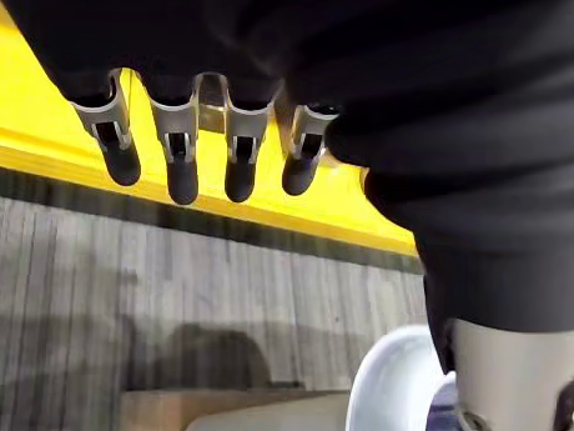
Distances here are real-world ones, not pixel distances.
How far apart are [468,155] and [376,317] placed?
0.87m

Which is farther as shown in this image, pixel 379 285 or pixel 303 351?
pixel 379 285

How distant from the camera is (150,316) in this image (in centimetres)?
58.4

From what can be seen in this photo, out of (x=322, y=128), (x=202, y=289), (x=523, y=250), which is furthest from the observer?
(x=202, y=289)

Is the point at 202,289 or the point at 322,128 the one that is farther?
the point at 202,289

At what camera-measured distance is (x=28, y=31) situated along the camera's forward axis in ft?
0.25

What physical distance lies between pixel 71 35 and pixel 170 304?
587mm

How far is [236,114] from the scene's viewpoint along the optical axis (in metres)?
0.14

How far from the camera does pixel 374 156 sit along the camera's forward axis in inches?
2.62

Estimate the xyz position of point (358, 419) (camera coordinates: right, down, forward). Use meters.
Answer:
(0.033, 0.094, 0.170)

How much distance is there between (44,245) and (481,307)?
612mm

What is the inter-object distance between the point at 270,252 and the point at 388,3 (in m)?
0.73

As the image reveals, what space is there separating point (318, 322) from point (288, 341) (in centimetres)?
8.8

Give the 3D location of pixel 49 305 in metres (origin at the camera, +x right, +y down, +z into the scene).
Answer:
(-0.344, 0.129, 0.511)

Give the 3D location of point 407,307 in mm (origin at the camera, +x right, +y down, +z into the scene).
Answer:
(296, 231, 947)

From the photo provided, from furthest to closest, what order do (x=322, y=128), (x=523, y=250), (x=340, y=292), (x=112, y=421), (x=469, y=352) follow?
(x=340, y=292)
(x=112, y=421)
(x=322, y=128)
(x=469, y=352)
(x=523, y=250)

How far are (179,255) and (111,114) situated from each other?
1.815 feet

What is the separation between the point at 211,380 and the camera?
600 mm

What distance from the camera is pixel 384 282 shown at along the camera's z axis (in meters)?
0.94

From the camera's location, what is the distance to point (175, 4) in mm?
67

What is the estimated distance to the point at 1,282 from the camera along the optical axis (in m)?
0.49

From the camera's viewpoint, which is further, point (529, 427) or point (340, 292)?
point (340, 292)

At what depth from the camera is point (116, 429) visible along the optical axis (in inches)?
19.64
